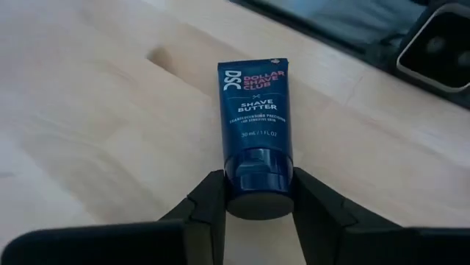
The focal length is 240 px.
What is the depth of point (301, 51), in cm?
17.4
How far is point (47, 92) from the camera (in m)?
0.152
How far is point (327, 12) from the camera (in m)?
0.196
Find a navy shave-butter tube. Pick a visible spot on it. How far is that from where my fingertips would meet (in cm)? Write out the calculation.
Where the fingertips would meet: pixel (259, 176), depth ≈ 11.0 cm
Navy shave-butter tube: pixel (253, 84), depth ≈ 12.0 cm
Forward = object depth − fingertip depth = 12.0 − 11.0 = 1.0 cm
Right of the fingertips ≈ -0.2 cm
Down from the fingertips ≈ -4.4 cm
Straight-line distance = √(forward² + right² + down²) = √(1.0² + (-0.2)² + (-4.4)²) = 4.5 cm
